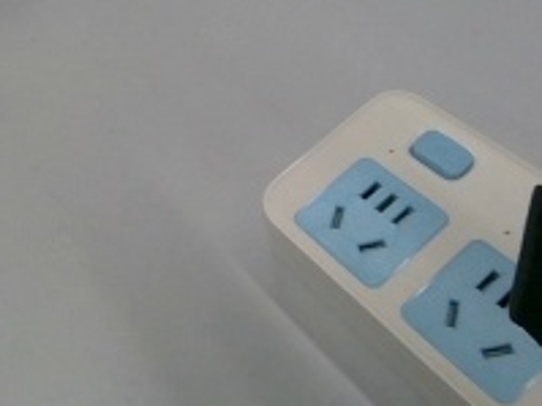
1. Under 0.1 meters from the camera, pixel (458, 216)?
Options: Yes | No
No
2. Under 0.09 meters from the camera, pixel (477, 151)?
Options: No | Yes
No
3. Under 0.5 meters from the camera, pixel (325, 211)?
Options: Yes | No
Yes
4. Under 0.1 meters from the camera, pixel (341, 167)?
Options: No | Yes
No
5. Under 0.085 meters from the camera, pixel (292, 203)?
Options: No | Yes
No
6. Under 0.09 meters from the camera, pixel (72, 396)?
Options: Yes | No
No
